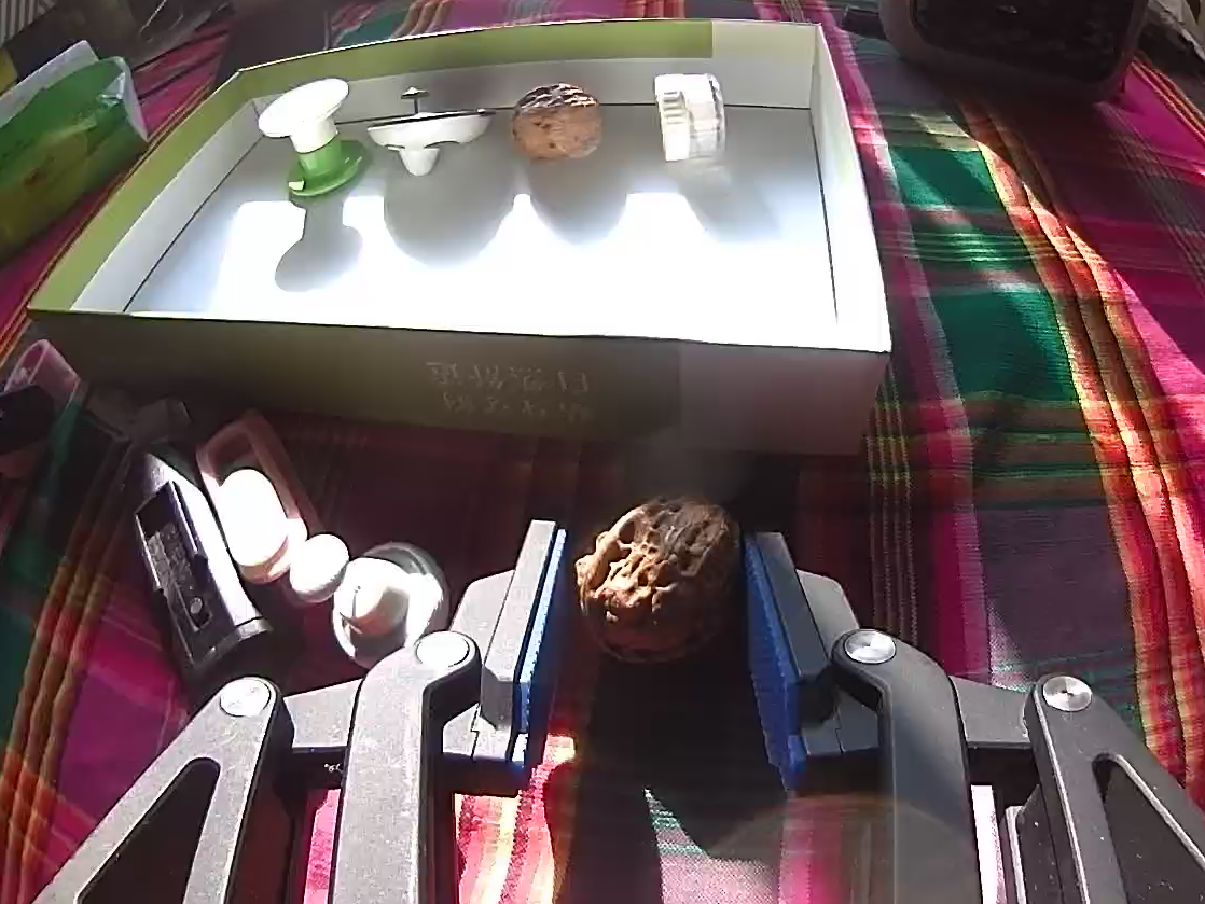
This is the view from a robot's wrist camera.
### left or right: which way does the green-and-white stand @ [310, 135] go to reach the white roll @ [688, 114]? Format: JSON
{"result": "right"}

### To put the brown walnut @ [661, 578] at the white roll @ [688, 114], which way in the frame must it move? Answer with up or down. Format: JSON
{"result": "up"}

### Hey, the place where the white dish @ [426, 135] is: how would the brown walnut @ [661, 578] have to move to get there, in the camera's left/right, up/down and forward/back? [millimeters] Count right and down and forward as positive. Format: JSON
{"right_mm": -75, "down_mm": -108, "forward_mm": 100}

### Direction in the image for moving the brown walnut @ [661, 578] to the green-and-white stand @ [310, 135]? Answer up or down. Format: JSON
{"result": "up"}

